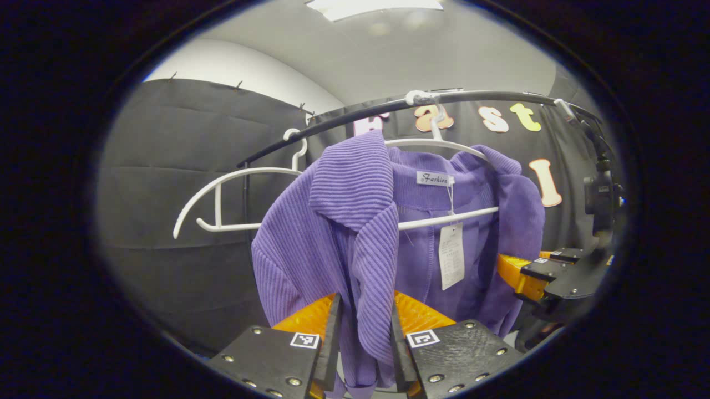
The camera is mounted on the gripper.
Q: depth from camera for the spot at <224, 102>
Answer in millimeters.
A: 690 millimeters
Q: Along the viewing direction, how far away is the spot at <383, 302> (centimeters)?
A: 8.6 centimeters
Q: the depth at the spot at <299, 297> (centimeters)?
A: 12.7 centimeters
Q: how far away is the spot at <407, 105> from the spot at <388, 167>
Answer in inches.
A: 6.1 inches
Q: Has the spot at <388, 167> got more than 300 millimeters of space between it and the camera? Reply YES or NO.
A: NO
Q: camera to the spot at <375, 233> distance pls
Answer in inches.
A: 4.2 inches
